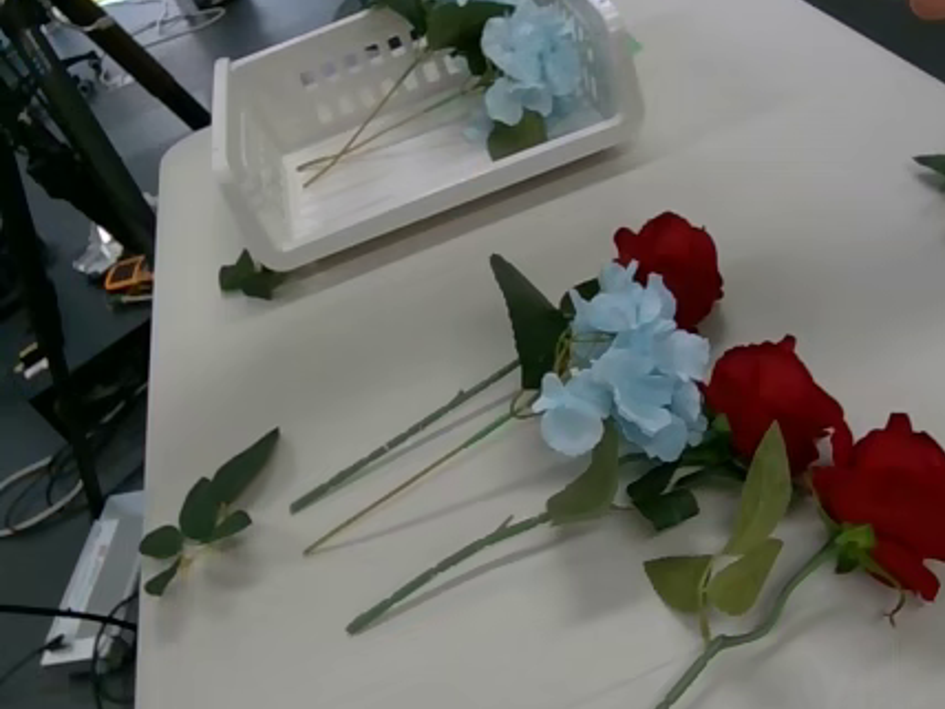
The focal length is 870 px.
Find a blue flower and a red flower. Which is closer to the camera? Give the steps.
Blue flower: pixel (535, 58), depth: about 76.1 cm
Red flower: pixel (751, 392), depth: about 48.4 cm
Compare the depths: 48.4 < 76.1
Closer: red flower
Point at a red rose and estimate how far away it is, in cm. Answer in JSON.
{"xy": [910, 495], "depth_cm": 39.9}
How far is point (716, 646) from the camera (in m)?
0.430
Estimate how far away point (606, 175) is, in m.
0.773
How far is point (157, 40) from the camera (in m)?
3.755
